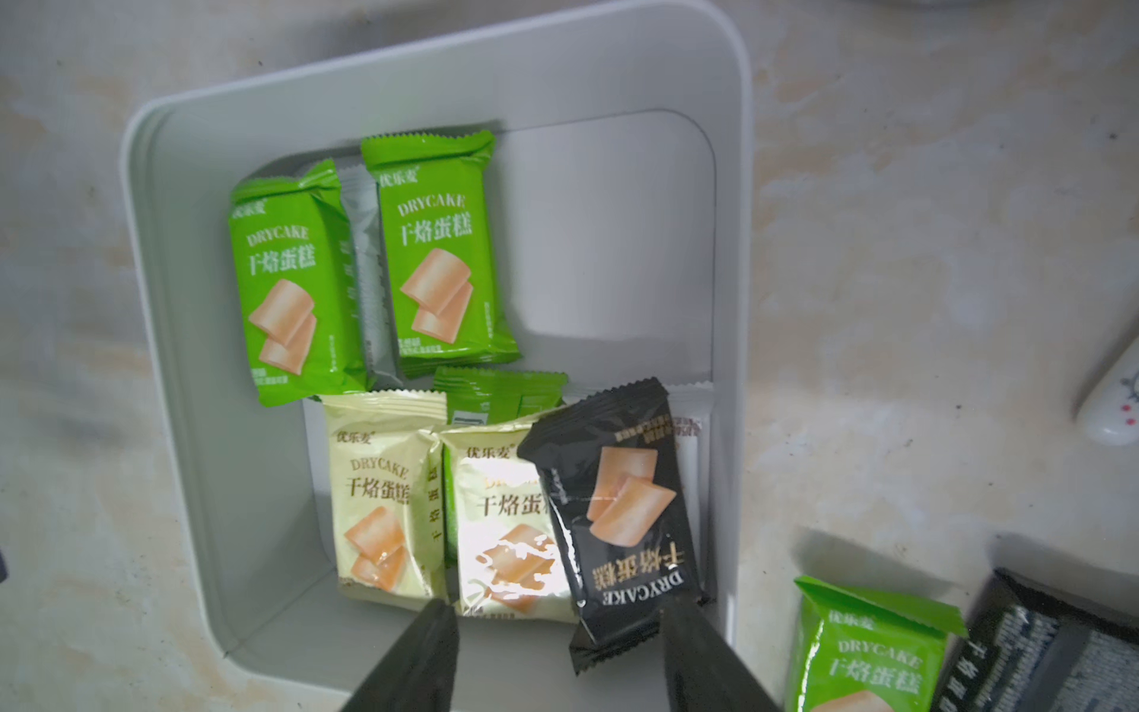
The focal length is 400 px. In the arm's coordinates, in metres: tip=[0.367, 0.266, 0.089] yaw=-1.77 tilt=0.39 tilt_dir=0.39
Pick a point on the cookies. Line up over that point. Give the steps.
Cookies: at (431, 247)
Spot straight below the gripper: (589, 521)
Error right in the image ~ -0.061 m
Error up in the image ~ 0.085 m
Image right, in the arm's axes = (cos(yaw), sin(yaw)) = (cos(-1.77), sin(-1.77)) = (-0.198, -0.980)
Image up, in the arm's axes = (-sin(yaw), cos(yaw)) = (0.980, -0.198)
Move = error right * image right + error up * image up = -0.061 * (-0.198, -0.980) + 0.085 * (0.980, -0.198) = (0.095, 0.043) m
Target = tip + move = (0.367, 0.266) + (0.095, 0.043) = (0.462, 0.309) m
Length of the move = sqrt(0.095**2 + 0.043**2) = 0.104 m
Lined up before the move (within 0.02 m)? 0.104 >= 0.02, so no
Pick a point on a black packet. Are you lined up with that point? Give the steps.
Black packet: at (623, 492)
Spot straight below the gripper: (589, 521)
Error right in the image ~ 0.010 m
Error up in the image ~ 0.010 m
Image right, in the arm's axes = (cos(yaw), sin(yaw)) = (cos(-1.77), sin(-1.77)) = (-0.198, -0.980)
Image up, in the arm's axes = (-sin(yaw), cos(yaw)) = (0.980, -0.198)
Move = error right * image right + error up * image up = 0.010 * (-0.198, -0.980) + 0.010 * (0.980, -0.198) = (0.008, -0.012) m
Target = tip + move = (0.367, 0.266) + (0.008, -0.012) = (0.375, 0.254) m
Length of the move = sqrt(0.008**2 + (-0.012)**2) = 0.014 m
Lined up (within 0.02 m)? 0.014 < 0.02, so yes
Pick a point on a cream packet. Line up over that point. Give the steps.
Cream packet: at (512, 523)
Spot straight below the gripper: (589, 521)
Error right in the image ~ -0.027 m
Error up in the image ~ -0.006 m
Image right, in the arm's axes = (cos(yaw), sin(yaw)) = (cos(-1.77), sin(-1.77)) = (-0.198, -0.980)
Image up, in the arm's axes = (-sin(yaw), cos(yaw)) = (0.980, -0.198)
Move = error right * image right + error up * image up = -0.027 * (-0.198, -0.980) + (-0.006) * (0.980, -0.198) = (-0.001, 0.028) m
Target = tip + move = (0.367, 0.266) + (-0.001, 0.028) = (0.366, 0.294) m
Length of the move = sqrt((-0.001)**2 + 0.028**2) = 0.028 m
Lined up before the move (within 0.02 m)? 0.028 >= 0.02, so no
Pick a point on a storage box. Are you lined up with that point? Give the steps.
Storage box: at (178, 371)
Spot straight below the gripper: (589, 521)
Error right in the image ~ -0.141 m
Error up in the image ~ 0.044 m
Image right, in the arm's axes = (cos(yaw), sin(yaw)) = (cos(-1.77), sin(-1.77)) = (-0.198, -0.980)
Image up, in the arm's axes = (-sin(yaw), cos(yaw)) = (0.980, -0.198)
Move = error right * image right + error up * image up = -0.141 * (-0.198, -0.980) + 0.044 * (0.980, -0.198) = (0.071, 0.129) m
Target = tip + move = (0.367, 0.266) + (0.071, 0.129) = (0.438, 0.395) m
Length of the move = sqrt(0.071**2 + 0.129**2) = 0.147 m
Lined up (within 0.02 m)? 0.147 >= 0.02, so no
